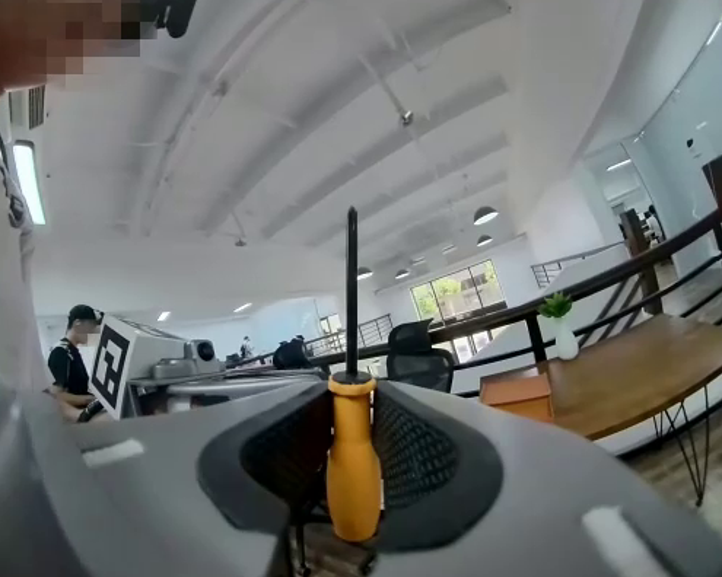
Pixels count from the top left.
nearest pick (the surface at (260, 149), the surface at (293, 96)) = The surface at (293, 96)
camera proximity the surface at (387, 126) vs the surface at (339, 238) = The surface at (387, 126)
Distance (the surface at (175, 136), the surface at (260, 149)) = 1.2 m
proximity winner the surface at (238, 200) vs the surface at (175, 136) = The surface at (175, 136)
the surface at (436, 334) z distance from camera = 1.3 m
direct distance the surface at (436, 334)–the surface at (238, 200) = 3.6 m
